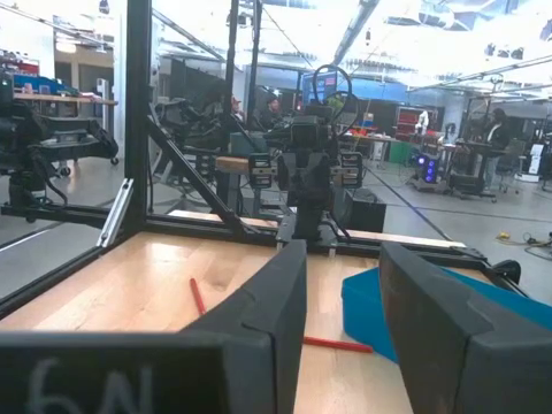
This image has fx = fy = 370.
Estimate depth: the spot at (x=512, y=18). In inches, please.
169.1 in.

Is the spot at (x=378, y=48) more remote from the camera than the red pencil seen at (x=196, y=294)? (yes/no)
Yes.

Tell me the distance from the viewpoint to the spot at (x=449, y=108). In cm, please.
473.2 cm.

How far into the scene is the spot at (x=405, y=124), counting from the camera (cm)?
482.5 cm.

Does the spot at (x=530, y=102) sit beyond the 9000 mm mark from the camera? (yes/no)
No.

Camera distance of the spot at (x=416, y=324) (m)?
0.077 m.

